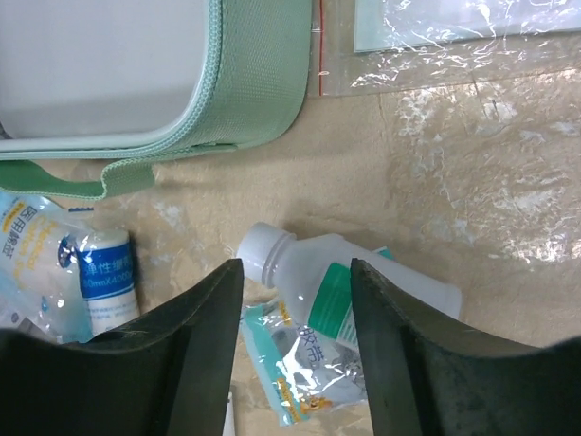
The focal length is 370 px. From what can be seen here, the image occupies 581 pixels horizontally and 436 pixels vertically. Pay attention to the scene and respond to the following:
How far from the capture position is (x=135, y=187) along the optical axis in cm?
18.8

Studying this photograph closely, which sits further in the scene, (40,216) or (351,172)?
(40,216)

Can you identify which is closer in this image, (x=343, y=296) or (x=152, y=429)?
(x=152, y=429)

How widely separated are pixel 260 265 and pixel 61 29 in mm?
198

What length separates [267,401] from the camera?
23.9cm

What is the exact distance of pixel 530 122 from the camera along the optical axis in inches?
5.92

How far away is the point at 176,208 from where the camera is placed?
236 millimetres

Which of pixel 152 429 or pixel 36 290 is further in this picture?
pixel 36 290

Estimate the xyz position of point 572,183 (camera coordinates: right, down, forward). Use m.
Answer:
(0.116, -0.014, 0.149)

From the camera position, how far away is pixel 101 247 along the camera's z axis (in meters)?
0.234

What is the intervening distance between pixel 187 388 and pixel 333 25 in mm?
163

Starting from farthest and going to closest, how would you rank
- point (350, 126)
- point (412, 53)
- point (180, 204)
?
1. point (180, 204)
2. point (350, 126)
3. point (412, 53)

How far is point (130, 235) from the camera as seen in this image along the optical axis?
258 millimetres

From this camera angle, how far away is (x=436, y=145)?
167 mm

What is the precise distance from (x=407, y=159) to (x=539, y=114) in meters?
0.055

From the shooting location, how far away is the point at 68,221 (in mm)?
275

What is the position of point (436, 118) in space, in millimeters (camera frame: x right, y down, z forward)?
(65, -45, 165)

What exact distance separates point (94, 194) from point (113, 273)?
0.266 ft

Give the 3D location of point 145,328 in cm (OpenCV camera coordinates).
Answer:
(-3.1, 2.4, 7.9)

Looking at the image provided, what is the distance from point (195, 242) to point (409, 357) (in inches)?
7.28

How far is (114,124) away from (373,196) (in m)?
0.163

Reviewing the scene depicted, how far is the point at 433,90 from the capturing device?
163 millimetres

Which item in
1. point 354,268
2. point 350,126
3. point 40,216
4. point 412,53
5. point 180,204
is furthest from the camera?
point 40,216
